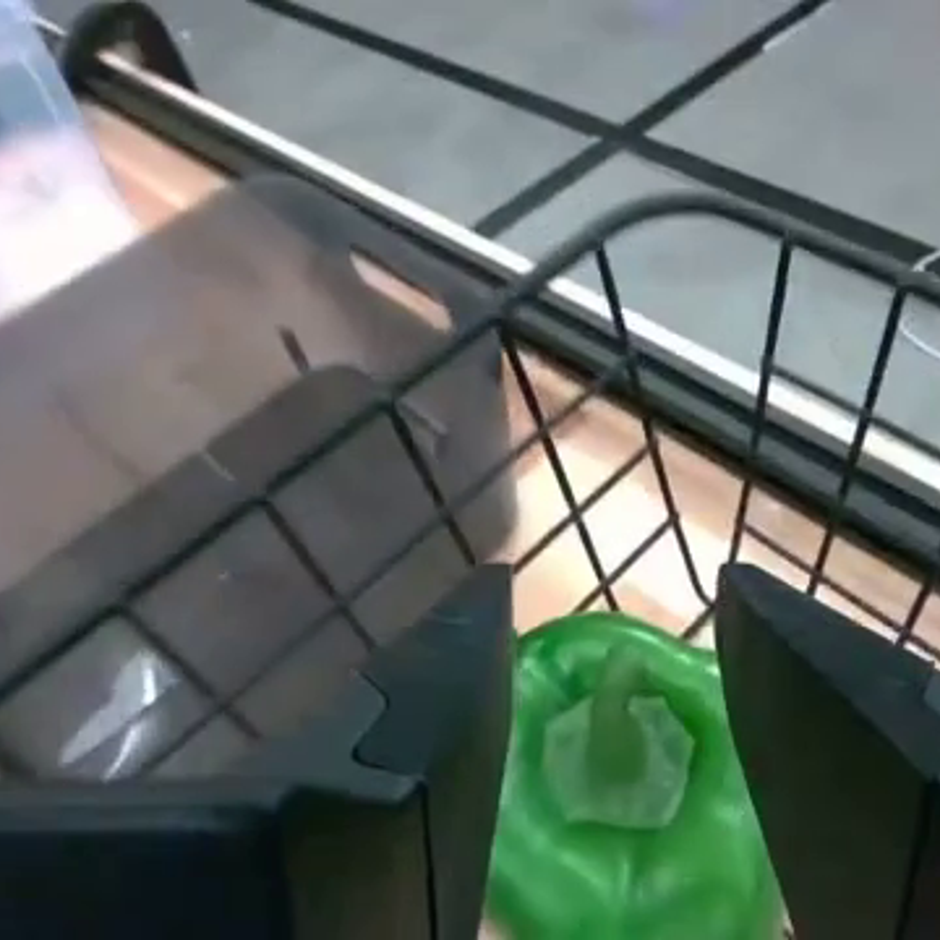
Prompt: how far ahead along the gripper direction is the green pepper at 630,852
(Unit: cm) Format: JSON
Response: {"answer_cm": 1.8}

